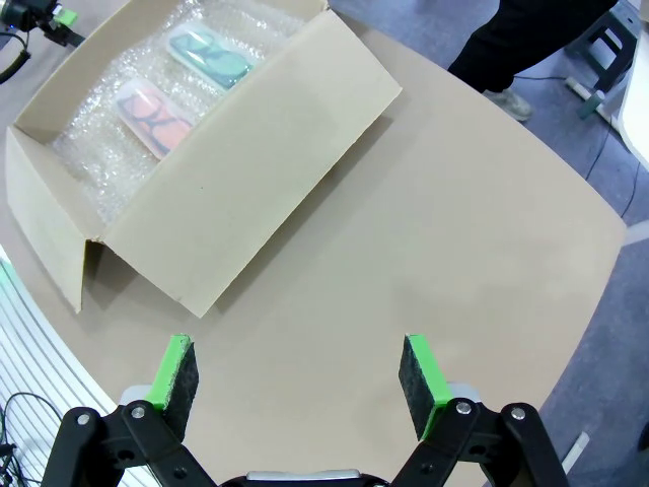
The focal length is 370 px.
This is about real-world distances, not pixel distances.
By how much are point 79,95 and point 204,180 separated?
0.29 metres

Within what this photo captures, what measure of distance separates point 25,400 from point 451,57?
192.1 cm

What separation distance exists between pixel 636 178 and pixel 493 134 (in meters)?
1.66

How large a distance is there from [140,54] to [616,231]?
0.72m

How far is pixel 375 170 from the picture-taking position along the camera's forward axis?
1.350 feet

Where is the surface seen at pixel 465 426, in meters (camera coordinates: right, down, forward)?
(0.038, 0.048, 0.086)

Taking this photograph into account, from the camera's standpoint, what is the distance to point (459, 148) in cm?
41.5

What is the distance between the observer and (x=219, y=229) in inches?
13.60

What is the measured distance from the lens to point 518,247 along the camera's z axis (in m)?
0.39

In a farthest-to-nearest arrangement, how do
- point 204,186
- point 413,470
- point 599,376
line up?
point 599,376 > point 204,186 > point 413,470

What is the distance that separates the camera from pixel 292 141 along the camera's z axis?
1.172 ft

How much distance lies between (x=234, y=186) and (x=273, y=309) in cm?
13.6

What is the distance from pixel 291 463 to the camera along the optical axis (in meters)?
0.35

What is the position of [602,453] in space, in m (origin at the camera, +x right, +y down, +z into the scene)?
(1.244, 0.908, 1.109)

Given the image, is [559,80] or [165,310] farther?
[559,80]

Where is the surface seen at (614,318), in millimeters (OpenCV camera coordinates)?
(1257, 295, 1223)

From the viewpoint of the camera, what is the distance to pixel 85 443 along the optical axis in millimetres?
71

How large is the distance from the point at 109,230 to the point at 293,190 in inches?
7.37

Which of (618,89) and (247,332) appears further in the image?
(618,89)

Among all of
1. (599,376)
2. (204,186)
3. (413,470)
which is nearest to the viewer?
(413,470)

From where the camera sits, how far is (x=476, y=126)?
1.383ft

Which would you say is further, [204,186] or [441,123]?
[441,123]

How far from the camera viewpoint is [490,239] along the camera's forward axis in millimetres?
394
